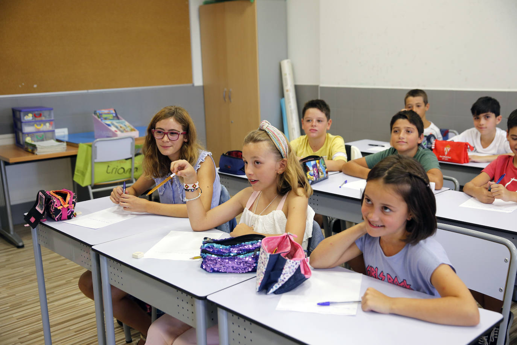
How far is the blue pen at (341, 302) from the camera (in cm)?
137.5
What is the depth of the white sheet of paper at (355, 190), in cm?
285.5
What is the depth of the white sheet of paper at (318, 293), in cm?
144.8
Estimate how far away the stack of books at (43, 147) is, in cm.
417.2
